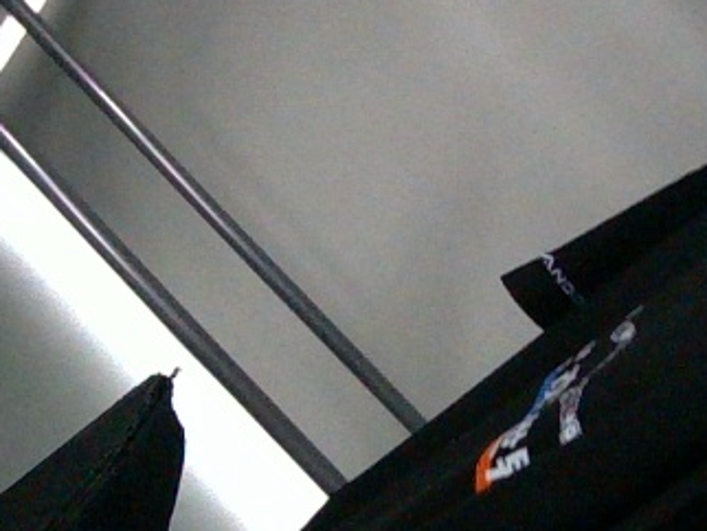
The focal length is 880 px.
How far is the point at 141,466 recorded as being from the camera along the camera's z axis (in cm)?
9.7

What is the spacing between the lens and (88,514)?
86 millimetres

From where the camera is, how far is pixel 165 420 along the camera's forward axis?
0.101m

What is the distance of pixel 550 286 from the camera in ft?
2.366

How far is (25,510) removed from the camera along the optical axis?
82mm
